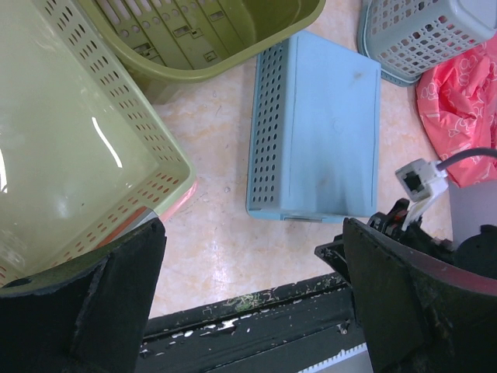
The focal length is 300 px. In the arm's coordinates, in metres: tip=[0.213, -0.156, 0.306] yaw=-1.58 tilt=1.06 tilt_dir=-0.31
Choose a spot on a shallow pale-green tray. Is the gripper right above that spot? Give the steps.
Shallow pale-green tray: at (78, 155)
Spot straight below the gripper: (152, 223)
Offset right in the image ≈ -0.091 m
Offset up in the image ≈ 0.077 m
Image right, in the arm's axes = (cos(yaw), sin(yaw)) = (cos(-1.58), sin(-1.58)) = (-0.009, -1.000)
Image up, in the arm's axes = (-sin(yaw), cos(yaw)) = (1.000, -0.009)
Move = offset right × image right + offset up × image up = -0.091 × (-0.009, -1.000) + 0.077 × (1.000, -0.009) = (0.078, 0.090) m
Target = tip + move = (0.213, -0.156) + (0.078, 0.090) = (0.291, -0.066) m
Length of the move = √(0.078² + 0.090²) = 0.119 m
Lined up (within 0.02 m)? 0.119 ≥ 0.02, so no
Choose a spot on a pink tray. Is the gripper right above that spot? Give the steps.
Pink tray: at (180, 203)
Spot straight below the gripper: (152, 223)
Offset right in the image ≈ 0.017 m
Offset up in the image ≈ 0.022 m
Image right, in the arm's axes = (cos(yaw), sin(yaw)) = (cos(-1.58), sin(-1.58)) = (-0.009, -1.000)
Image up, in the arm's axes = (-sin(yaw), cos(yaw)) = (1.000, -0.009)
Move = offset right × image right + offset up × image up = 0.017 × (-0.009, -1.000) + 0.022 × (1.000, -0.009) = (0.022, -0.017) m
Target = tip + move = (0.213, -0.156) + (0.022, -0.017) = (0.235, -0.173) m
Length of the move = √(0.022² + (-0.017)²) = 0.028 m
Lined up (within 0.02 m)? 0.028 ≥ 0.02, so no
